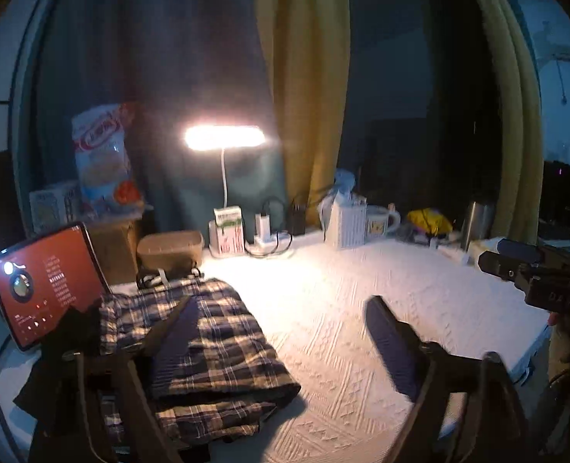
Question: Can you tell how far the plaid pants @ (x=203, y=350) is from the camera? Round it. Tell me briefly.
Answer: It's roughly 23 centimetres from the lens.

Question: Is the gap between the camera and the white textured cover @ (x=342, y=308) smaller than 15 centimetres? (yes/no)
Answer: no

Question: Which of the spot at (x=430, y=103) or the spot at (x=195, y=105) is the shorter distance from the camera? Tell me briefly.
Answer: The spot at (x=195, y=105) is the nearer one.

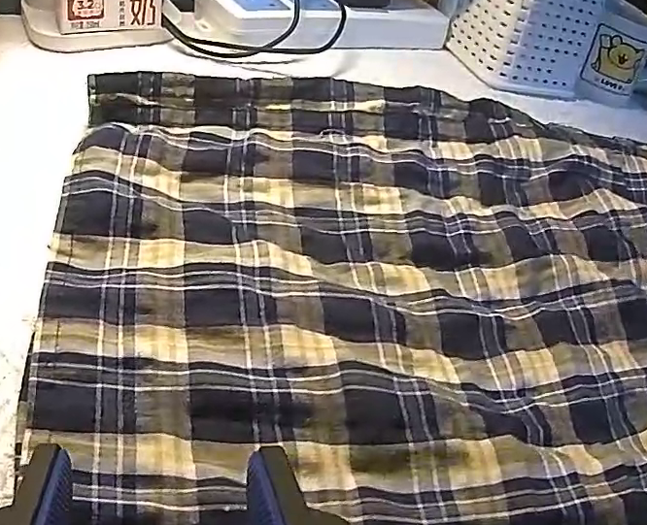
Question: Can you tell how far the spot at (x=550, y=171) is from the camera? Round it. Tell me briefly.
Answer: It's roughly 29 centimetres from the lens.

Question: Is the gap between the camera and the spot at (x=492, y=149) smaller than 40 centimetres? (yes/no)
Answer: yes

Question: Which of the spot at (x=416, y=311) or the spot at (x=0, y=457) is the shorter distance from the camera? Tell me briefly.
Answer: The spot at (x=0, y=457) is the nearer one.

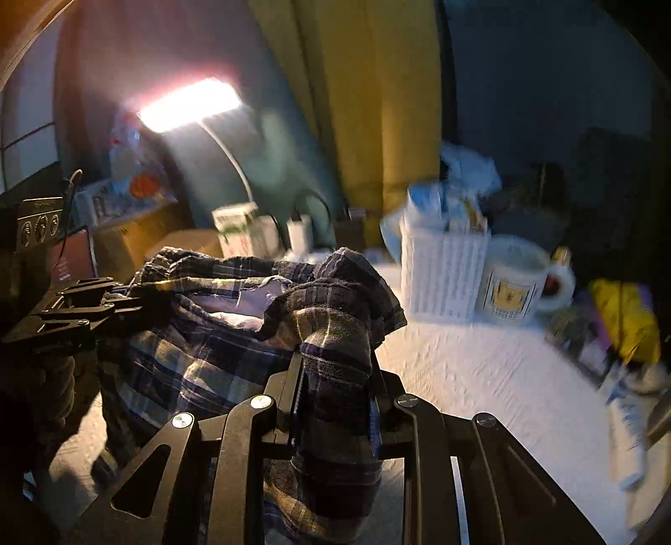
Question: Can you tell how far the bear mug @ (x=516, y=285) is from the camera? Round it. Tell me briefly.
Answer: It's roughly 25 centimetres from the lens.

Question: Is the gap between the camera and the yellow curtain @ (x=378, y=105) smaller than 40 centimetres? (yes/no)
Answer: yes

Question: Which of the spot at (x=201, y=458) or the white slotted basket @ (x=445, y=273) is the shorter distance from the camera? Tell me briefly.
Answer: The spot at (x=201, y=458) is the nearer one.

